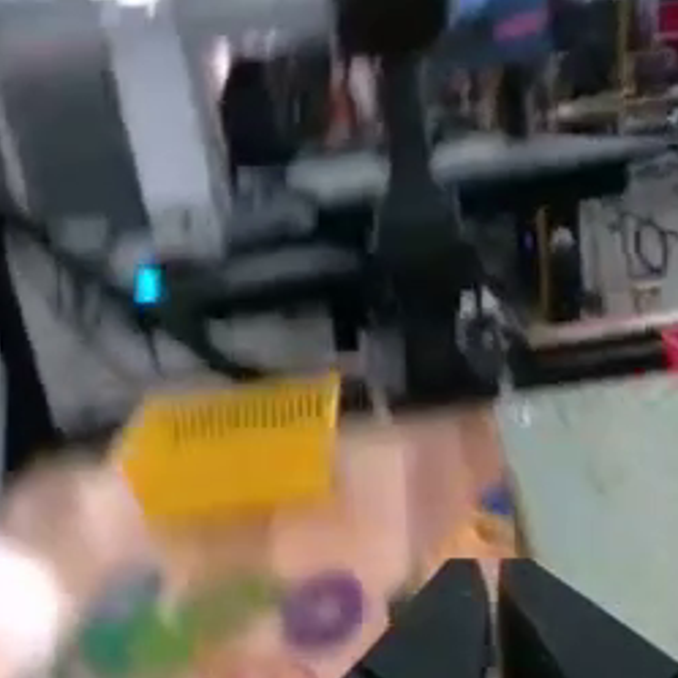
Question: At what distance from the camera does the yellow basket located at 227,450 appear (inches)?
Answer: 23.2 inches

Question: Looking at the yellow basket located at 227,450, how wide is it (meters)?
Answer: 0.146 meters

